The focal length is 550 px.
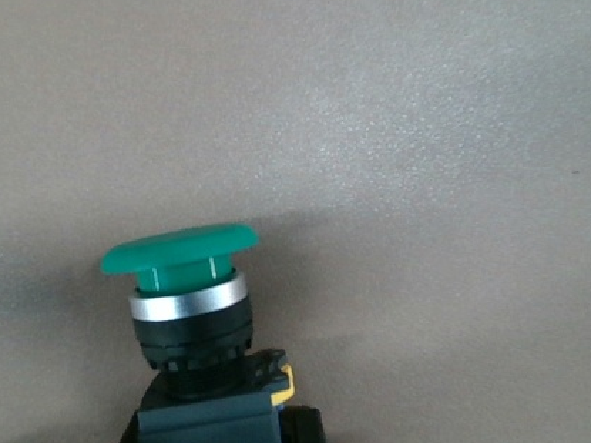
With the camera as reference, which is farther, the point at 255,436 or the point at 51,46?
the point at 51,46

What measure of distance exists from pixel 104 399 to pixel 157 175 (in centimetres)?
6.4

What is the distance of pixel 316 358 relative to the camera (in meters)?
0.15

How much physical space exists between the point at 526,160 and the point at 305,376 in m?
0.09

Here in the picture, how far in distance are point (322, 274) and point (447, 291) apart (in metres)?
0.04

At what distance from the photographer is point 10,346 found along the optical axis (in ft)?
0.49

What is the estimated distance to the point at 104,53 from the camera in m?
0.15

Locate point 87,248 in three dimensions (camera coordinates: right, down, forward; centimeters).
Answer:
(-5.7, 0.7, 14.8)

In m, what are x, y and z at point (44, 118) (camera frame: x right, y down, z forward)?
(-0.068, -0.028, 0.146)

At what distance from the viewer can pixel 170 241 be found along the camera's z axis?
0.406ft

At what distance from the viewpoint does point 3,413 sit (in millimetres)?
149

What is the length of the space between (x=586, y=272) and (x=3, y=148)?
0.537 feet

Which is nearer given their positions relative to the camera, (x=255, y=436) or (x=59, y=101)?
(x=255, y=436)

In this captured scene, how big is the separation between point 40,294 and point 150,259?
0.05 m

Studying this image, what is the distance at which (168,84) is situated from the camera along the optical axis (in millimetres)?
148

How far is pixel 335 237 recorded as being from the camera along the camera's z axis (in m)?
0.15

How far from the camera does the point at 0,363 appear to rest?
0.15 meters

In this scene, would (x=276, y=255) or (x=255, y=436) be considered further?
(x=276, y=255)

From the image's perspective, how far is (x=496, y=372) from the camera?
0.510 feet

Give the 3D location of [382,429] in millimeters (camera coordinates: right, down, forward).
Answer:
(24, 58, 154)

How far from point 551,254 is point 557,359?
0.03m
